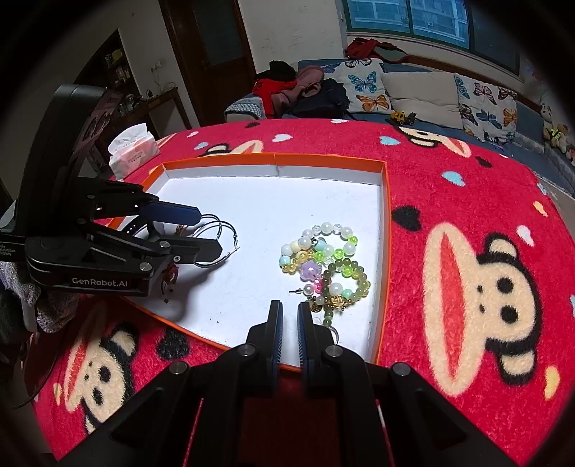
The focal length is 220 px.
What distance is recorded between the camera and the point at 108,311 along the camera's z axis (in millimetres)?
167

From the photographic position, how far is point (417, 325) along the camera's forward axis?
0.125 metres

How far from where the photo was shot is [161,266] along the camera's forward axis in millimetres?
118

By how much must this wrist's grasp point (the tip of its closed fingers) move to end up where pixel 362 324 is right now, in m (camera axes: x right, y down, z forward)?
(0.047, 0.014, 0.004)

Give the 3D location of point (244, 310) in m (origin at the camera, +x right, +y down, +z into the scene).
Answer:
(-0.032, 0.045, 0.153)

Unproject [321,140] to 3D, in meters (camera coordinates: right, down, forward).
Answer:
(0.048, -0.156, 0.291)

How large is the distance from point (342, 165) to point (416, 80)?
157.4 centimetres

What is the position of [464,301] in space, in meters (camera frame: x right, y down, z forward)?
(0.134, 0.041, 0.124)

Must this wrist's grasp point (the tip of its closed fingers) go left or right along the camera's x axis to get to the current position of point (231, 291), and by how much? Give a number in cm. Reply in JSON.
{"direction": "left", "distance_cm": 4.4}

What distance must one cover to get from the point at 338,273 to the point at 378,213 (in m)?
0.073

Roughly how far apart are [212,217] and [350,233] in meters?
0.139

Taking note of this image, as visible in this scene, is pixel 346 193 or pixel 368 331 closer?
pixel 368 331

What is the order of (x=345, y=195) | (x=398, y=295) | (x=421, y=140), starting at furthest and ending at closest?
(x=421, y=140)
(x=345, y=195)
(x=398, y=295)

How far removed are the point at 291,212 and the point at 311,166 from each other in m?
0.059

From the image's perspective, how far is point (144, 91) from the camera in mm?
1796

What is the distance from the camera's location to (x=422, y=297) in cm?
13.6

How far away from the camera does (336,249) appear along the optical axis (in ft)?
0.542

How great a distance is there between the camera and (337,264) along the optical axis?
0.504 ft

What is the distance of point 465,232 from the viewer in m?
0.156

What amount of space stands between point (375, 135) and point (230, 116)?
3.665 feet

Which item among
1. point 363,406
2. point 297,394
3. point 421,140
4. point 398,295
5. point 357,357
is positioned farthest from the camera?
point 421,140

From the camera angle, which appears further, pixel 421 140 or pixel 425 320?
pixel 421 140

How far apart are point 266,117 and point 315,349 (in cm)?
139.4

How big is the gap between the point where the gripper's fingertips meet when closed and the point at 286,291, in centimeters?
2.9

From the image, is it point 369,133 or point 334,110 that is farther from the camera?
point 334,110

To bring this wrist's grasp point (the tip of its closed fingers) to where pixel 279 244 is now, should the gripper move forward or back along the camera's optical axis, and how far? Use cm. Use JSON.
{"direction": "forward", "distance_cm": 5.5}

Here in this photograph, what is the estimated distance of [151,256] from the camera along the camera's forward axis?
0.379 feet
